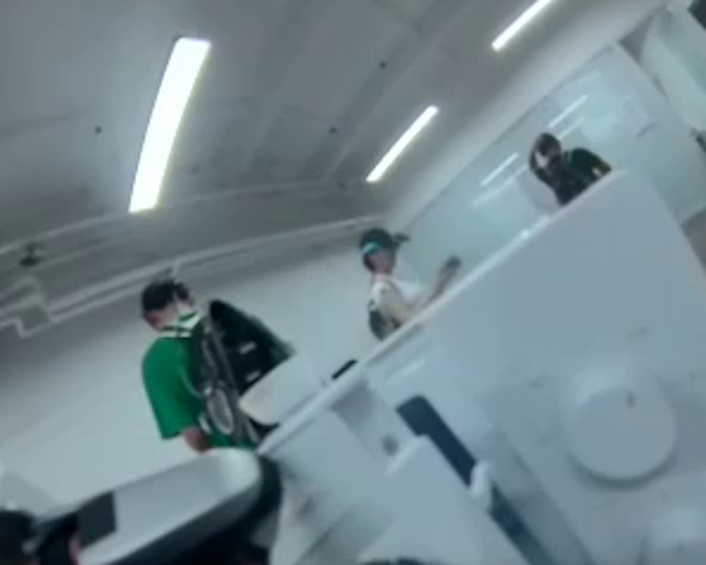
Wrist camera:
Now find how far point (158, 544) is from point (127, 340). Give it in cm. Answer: 368 centimeters
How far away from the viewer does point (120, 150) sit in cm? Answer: 292 centimeters
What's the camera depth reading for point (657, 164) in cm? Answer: 368 centimeters
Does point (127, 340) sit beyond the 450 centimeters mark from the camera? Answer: no
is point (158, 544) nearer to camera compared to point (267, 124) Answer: yes
